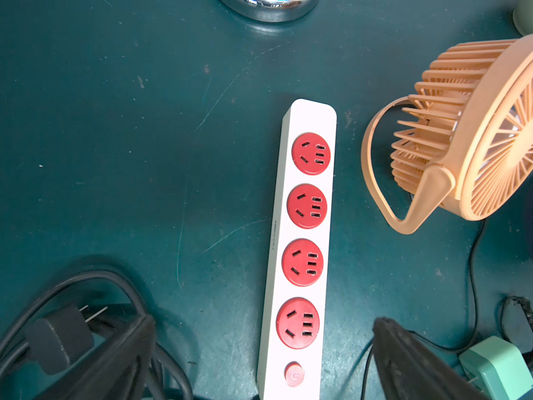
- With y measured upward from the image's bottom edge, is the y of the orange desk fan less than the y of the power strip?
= no
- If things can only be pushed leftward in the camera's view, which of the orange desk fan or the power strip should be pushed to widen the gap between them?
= the power strip
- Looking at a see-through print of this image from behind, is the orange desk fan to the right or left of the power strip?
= left
